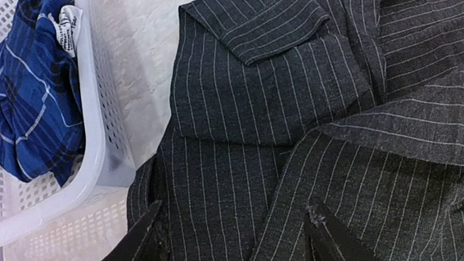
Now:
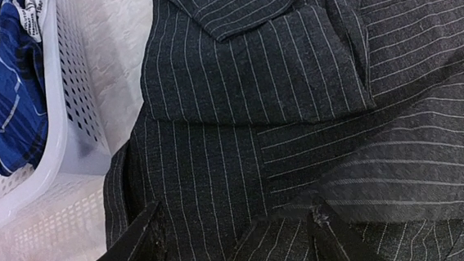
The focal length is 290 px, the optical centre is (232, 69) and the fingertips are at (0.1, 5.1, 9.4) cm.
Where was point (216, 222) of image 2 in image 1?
[238, 236]
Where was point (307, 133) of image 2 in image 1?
[326, 155]
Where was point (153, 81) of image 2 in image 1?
[182, 100]
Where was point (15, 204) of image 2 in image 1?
[48, 213]
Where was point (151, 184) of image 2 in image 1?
[176, 198]
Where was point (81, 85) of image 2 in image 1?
[109, 99]
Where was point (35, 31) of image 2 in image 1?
[70, 46]
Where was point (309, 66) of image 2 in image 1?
[332, 93]
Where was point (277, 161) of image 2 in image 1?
[296, 179]
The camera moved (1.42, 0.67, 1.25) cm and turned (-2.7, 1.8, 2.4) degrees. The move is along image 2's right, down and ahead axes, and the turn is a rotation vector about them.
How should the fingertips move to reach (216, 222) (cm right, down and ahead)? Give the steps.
In image 1: (238, 236)
Lens distortion: too large to triangulate
Depth ≈ 17.8 cm
Right of the camera ≈ -1.1 cm
Down from the camera ≈ 10.5 cm
From the fingertips = (right, down, depth) − fingertips = (-1.1, 10.5, 17.8) − (0.1, 5.1, 9.4) = (-1.2, 5.4, 8.4) cm
If I closed now, would that point be between the fingertips? no
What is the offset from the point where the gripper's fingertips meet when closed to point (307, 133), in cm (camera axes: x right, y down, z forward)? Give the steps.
In image 1: (326, 155)
Lens distortion: too large to triangulate
Depth ≈ 20.1 cm
Right of the camera ≈ 5.4 cm
Down from the camera ≈ 4.7 cm
From the fingertips = (right, down, depth) − fingertips = (5.4, 4.7, 20.1) − (0.1, 5.1, 9.4) = (5.3, -0.4, 10.7) cm
If I closed now, would that point be between the fingertips? no
